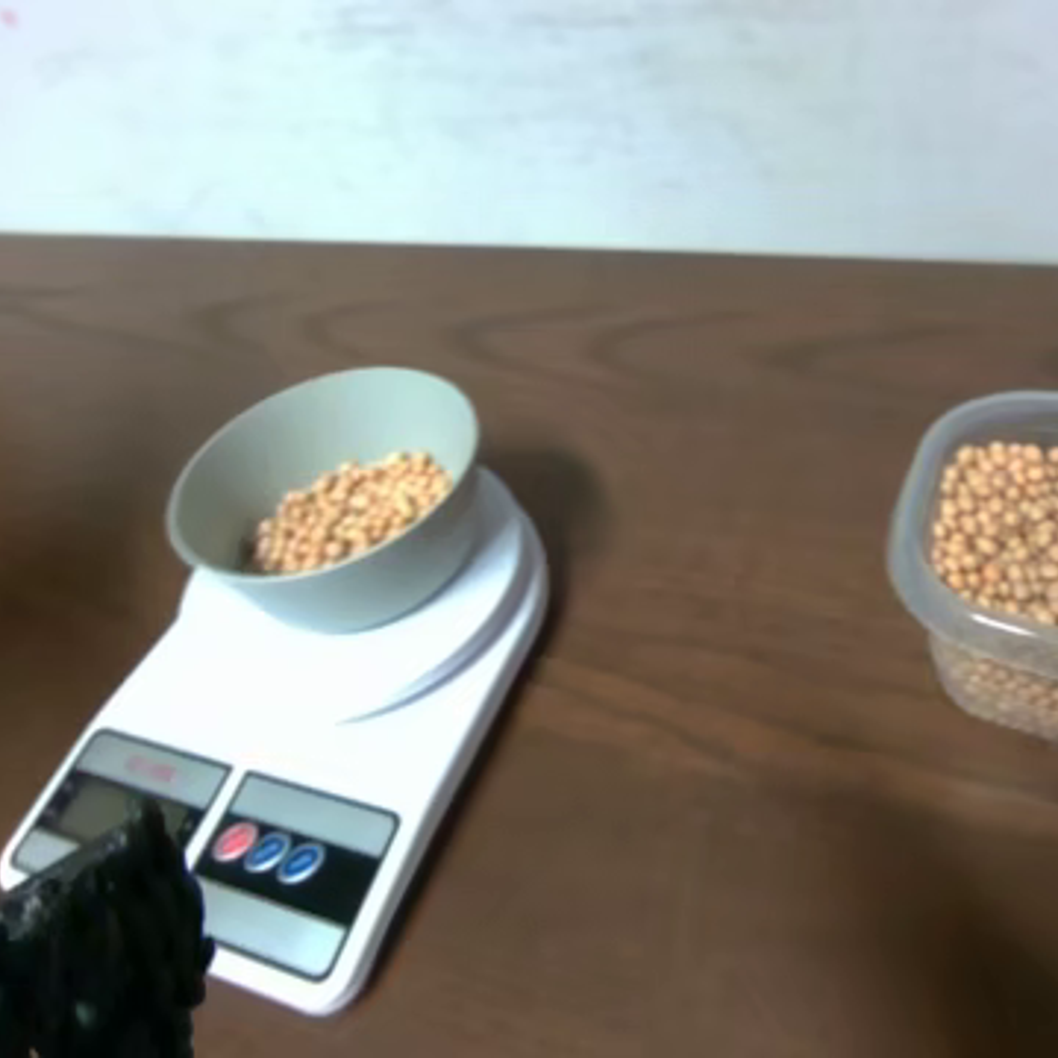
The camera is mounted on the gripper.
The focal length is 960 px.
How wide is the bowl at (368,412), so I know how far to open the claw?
12.0 centimetres
